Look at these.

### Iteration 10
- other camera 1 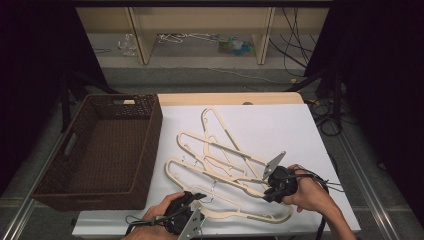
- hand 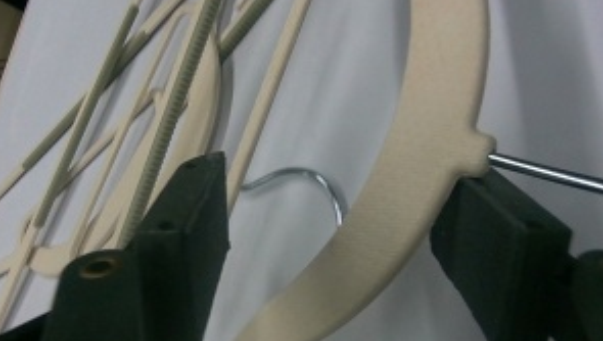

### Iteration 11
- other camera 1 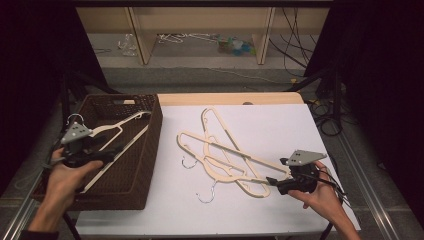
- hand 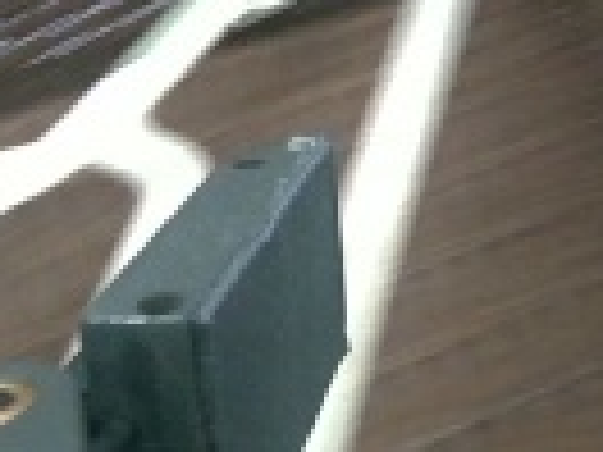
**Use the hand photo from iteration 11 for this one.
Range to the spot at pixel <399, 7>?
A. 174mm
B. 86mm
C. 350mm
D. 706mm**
C

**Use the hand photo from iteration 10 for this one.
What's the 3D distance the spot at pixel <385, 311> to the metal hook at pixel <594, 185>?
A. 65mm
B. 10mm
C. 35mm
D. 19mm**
A

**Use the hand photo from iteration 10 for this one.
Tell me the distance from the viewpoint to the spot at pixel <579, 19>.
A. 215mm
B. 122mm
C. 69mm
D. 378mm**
B

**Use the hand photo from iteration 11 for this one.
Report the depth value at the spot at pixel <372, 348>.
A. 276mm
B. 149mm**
A

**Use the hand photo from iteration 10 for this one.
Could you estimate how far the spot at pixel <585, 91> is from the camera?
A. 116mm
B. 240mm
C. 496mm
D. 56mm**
A

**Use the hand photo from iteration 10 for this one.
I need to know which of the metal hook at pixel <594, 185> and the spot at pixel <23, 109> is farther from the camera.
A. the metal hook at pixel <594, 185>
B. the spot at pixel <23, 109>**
B

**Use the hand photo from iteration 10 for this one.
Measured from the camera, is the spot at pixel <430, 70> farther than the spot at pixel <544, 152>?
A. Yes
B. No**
B

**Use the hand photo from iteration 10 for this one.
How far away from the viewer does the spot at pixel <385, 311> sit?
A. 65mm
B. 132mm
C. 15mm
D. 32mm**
B

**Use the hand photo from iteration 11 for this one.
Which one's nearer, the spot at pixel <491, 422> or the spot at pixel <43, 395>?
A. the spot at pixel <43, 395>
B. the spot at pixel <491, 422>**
A

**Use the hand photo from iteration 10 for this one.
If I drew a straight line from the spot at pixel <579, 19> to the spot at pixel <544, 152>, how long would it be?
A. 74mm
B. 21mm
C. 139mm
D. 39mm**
D

